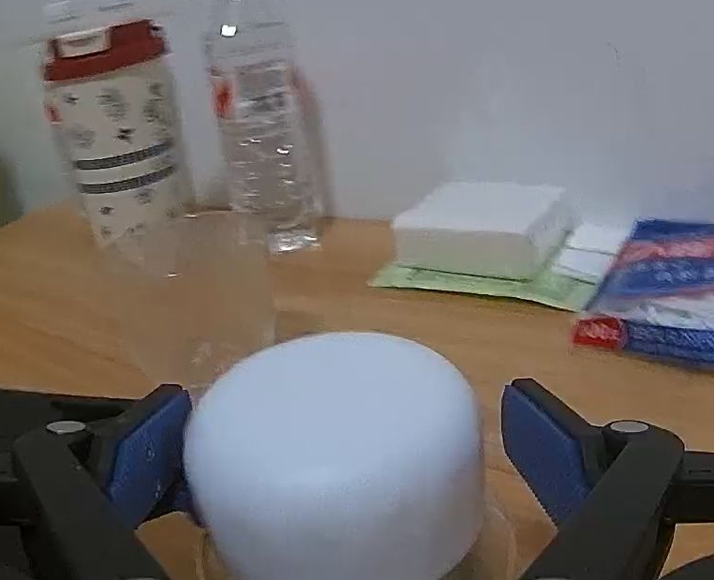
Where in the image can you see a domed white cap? (337, 457)
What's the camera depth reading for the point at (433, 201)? 44.9cm.
